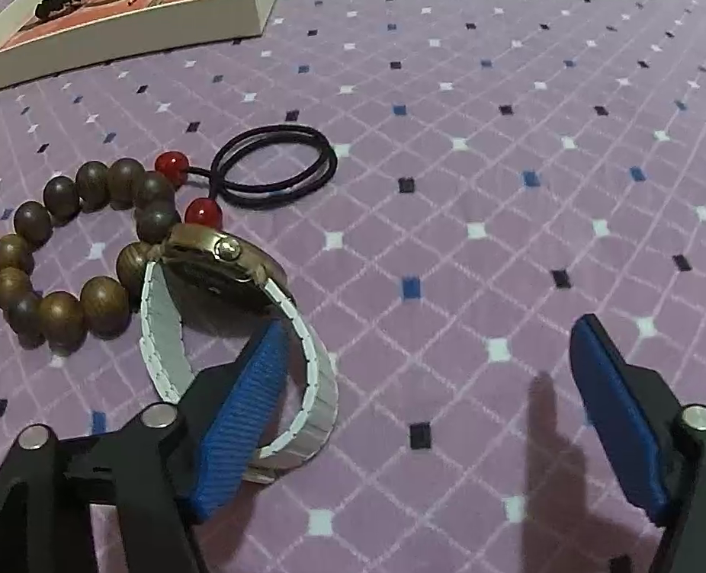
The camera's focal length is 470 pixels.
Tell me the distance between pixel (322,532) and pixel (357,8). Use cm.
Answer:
About 32.0 cm.
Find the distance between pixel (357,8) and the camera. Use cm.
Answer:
About 29.6 cm.
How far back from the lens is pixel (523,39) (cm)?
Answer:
About 25.5 cm.
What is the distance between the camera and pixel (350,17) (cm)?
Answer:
About 28.8 cm.
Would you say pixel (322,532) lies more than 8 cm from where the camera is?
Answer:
Yes.
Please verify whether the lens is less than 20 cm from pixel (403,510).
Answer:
Yes.
